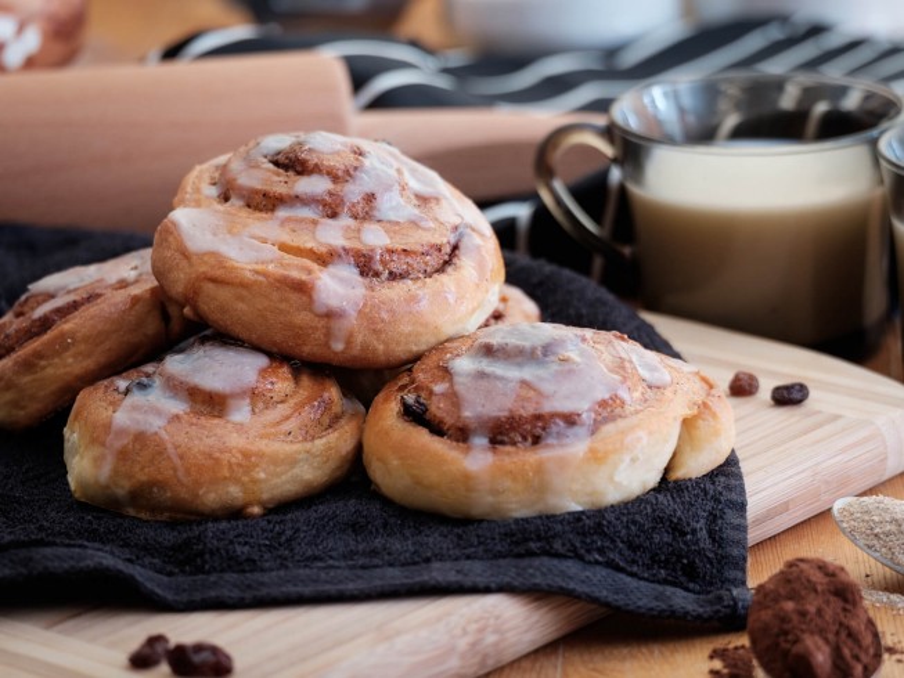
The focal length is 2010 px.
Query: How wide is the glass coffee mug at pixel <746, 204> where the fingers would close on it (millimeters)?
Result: I'd estimate 82 millimeters.
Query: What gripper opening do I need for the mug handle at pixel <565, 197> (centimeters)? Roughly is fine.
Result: roughly 3 centimeters
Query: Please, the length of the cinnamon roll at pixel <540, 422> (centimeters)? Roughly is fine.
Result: 9 centimeters.
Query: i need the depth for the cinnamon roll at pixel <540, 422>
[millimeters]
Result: Approximately 483 millimeters.
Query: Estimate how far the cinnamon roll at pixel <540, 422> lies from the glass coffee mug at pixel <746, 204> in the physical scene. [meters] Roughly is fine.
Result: approx 0.16 meters
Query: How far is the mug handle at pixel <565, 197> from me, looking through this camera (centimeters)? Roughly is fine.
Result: Approximately 67 centimeters.
